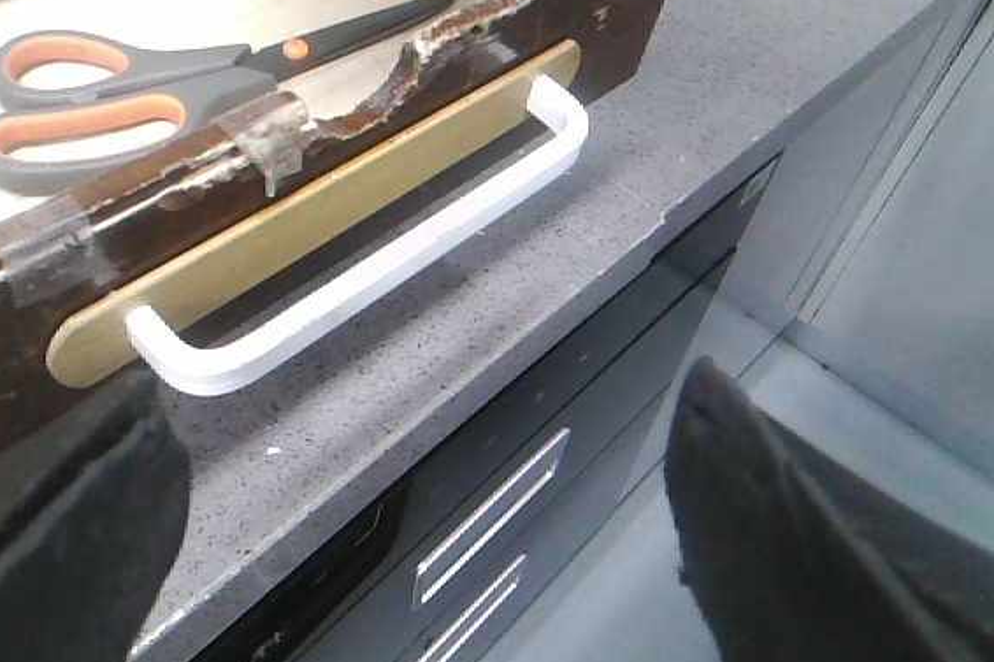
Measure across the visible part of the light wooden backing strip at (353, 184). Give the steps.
Real size: about 19.6 cm
Edges: (49, 369), (578, 49)
Size in the image = sqrt((578 - 49)^2 + (369 - 49)^2) = 618 px
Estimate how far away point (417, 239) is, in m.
0.25
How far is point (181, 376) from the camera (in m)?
0.21
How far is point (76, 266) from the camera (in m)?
0.20
